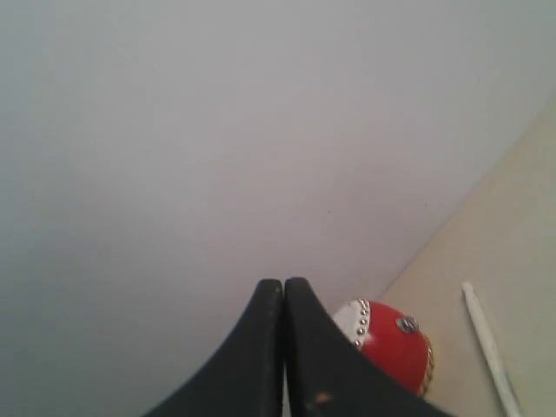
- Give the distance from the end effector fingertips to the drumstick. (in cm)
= 37.5
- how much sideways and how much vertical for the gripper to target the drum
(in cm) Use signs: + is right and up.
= [+13.9, -26.2]
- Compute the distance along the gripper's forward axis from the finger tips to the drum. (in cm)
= 30.1
